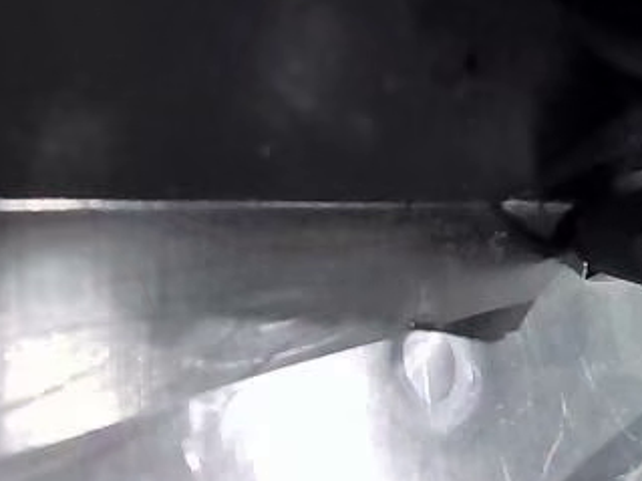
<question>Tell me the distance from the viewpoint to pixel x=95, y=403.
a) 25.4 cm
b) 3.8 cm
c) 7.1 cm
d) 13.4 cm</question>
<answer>c) 7.1 cm</answer>
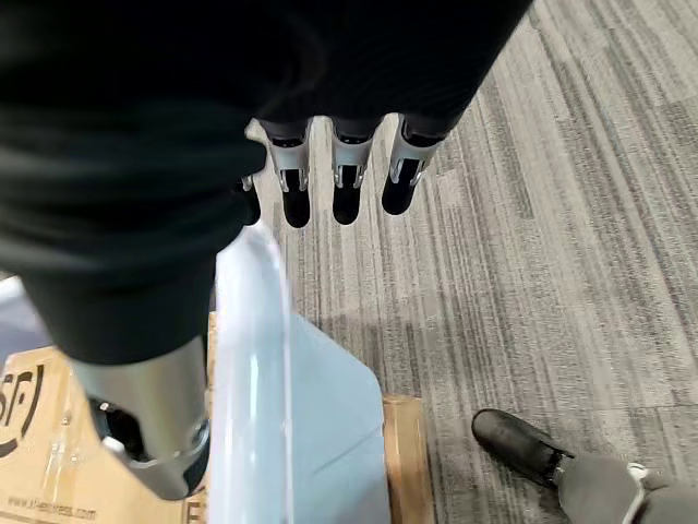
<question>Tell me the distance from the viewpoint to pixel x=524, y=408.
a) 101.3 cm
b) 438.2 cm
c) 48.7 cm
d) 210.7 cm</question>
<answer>c) 48.7 cm</answer>
